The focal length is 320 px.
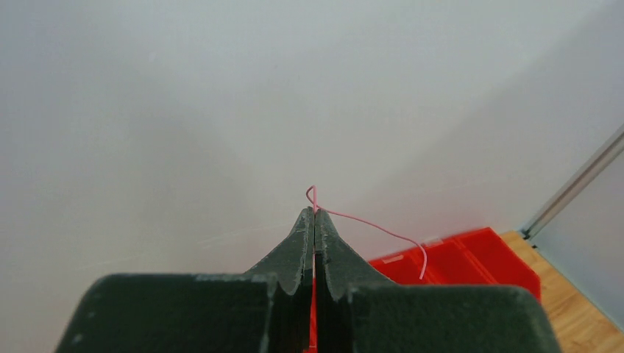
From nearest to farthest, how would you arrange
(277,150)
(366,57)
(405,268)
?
(366,57), (277,150), (405,268)

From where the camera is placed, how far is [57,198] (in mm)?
253

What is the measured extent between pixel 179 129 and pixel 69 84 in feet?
0.248

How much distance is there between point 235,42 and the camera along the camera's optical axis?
23.3 cm

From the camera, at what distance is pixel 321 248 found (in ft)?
0.319

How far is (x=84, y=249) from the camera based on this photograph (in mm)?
297

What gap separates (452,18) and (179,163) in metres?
0.290

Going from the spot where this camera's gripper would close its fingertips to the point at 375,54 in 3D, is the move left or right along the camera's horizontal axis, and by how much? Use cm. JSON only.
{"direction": "right", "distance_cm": 5.5}

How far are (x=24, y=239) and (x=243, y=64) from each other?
23.5cm

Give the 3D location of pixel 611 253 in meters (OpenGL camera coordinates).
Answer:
(0.698, -0.176, -0.748)

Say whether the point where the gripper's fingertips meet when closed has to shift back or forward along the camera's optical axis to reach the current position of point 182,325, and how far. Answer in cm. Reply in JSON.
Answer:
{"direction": "back", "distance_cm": 11.8}

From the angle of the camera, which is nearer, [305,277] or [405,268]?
[305,277]

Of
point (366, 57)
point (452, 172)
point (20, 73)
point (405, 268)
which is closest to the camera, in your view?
point (20, 73)

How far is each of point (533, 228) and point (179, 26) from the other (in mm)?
994

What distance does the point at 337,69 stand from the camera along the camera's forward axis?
0.286 metres

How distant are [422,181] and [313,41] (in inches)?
11.62

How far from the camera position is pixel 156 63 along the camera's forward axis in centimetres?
21.9

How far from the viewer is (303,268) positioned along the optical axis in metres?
0.083

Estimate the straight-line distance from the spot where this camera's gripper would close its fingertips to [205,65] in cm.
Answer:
15.6

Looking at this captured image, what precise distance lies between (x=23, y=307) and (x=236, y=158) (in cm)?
26.2

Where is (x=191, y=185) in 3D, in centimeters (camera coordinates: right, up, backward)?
(-12.0, -0.6, -30.1)

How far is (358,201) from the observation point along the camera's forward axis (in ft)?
1.440

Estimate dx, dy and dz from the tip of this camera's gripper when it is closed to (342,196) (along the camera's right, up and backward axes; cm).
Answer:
(3.4, -0.5, -26.6)

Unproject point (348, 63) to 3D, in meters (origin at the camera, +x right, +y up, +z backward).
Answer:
(0.028, 0.105, -0.287)

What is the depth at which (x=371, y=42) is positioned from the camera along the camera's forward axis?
11.14 inches

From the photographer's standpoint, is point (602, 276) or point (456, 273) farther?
point (602, 276)

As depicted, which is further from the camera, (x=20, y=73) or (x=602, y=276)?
(x=602, y=276)
